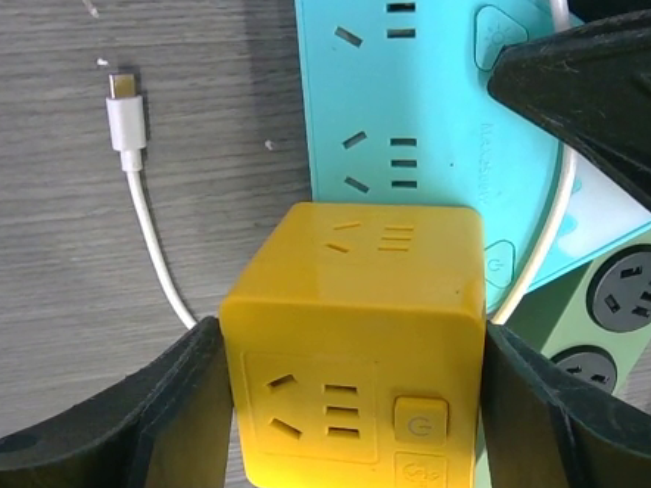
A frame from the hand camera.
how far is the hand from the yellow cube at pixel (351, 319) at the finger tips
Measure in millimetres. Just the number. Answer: 28
